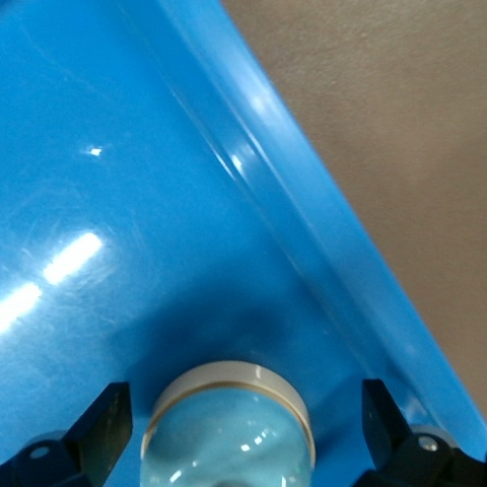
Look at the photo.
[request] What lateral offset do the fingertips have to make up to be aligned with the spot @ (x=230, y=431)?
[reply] left: 0.3 cm
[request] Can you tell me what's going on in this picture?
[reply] A gripper's two black fingers are on either side of a round, glossy light blue object with a cream rim, which is on a shiny blue tray-like surface beside a plain brown area.
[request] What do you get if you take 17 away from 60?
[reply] 43
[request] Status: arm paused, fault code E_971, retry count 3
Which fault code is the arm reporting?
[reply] E_971
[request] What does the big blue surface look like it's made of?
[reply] Shiny plastic, it seems
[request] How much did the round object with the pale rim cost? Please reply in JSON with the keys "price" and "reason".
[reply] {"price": null, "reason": "The photo doesn't show what it cost, so I can't tell."}
